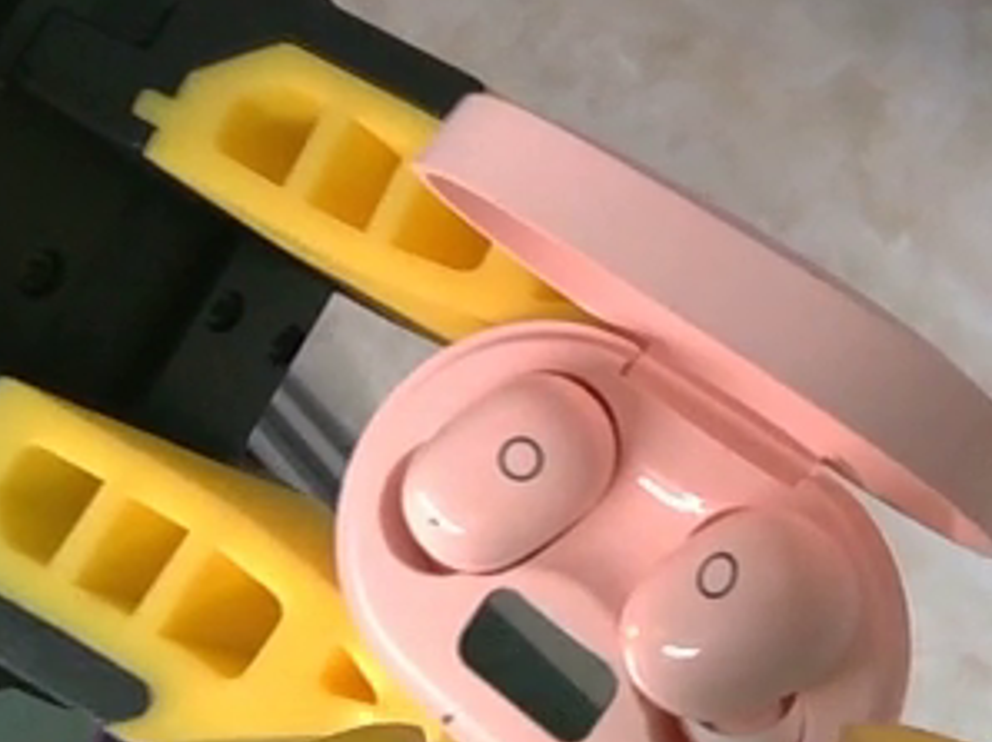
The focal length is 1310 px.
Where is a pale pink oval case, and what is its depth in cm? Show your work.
Pixel: (527, 680)
Endpoints: (420, 368), (904, 687)
Apparent size = √((904 − 420)² + (687 − 368)²) = 580 px
Actual size ≈ 5.6 cm
Distance from the camera = focal length × actual size / apparent size = 1310 × 5.6 / 580 = 12.6 cm
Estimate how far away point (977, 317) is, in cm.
40.0
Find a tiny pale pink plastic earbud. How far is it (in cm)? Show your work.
Pixel: (527, 460)
Endpoints: (413, 538), (605, 410)
Apparent size = √((605 − 413)² + (538 − 410)²) = 231 px
Actual size ≈ 2.2 cm
Distance from the camera = focal length × actual size / apparent size = 1310 × 2.2 / 231 = 12.5 cm
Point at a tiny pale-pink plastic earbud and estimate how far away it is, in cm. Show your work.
Pixel: (740, 620)
Endpoints: (654, 700), (833, 541)
Apparent size = √((833 − 654)² + (700 − 541)²) = 239 px
Actual size ≈ 2.1 cm
Distance from the camera = focal length × actual size / apparent size = 1310 × 2.1 / 239 = 11.5 cm
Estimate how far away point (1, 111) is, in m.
0.154
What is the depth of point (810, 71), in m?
0.449
